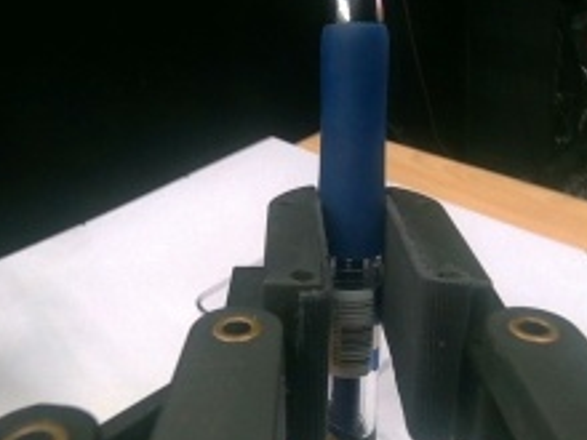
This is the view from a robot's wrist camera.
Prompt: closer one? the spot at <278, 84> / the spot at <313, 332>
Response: spot at <313, 332>

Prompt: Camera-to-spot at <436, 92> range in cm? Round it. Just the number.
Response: 159

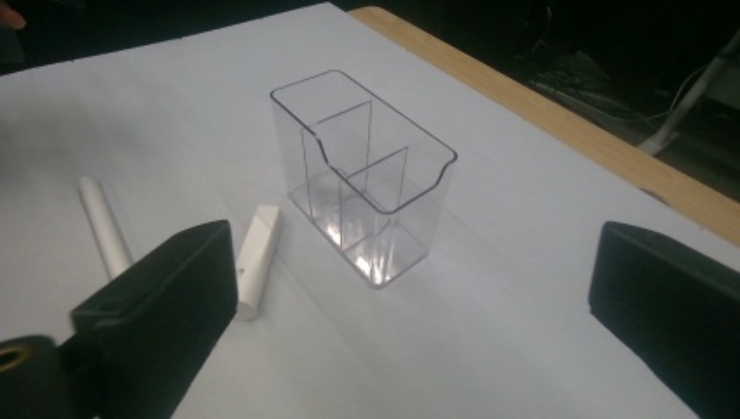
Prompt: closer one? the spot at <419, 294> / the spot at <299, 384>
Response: spot at <299, 384>

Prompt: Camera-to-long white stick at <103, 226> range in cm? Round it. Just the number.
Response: 30

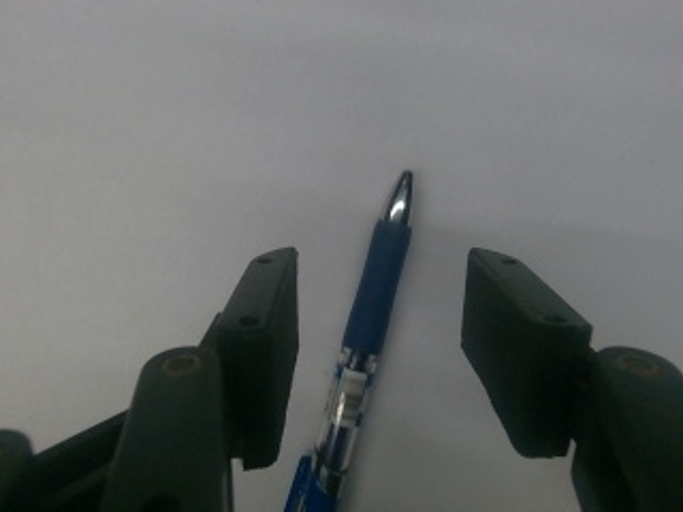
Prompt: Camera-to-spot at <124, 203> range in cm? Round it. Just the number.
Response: 15

